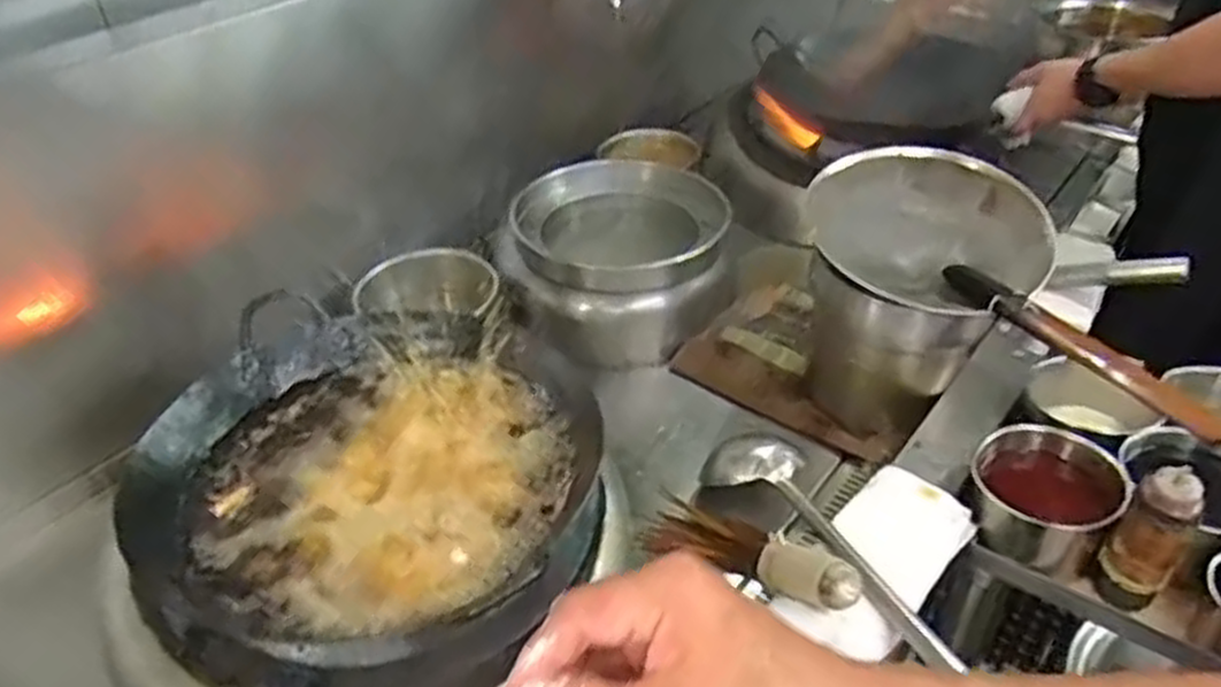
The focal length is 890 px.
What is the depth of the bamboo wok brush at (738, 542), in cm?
92.4
